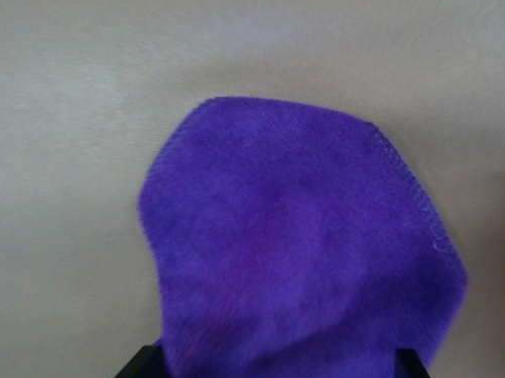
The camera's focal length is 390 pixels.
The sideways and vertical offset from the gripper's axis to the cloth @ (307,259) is 0.4 in right and 1.5 in up.
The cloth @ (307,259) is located 1.6 in from the end effector's fingertips.
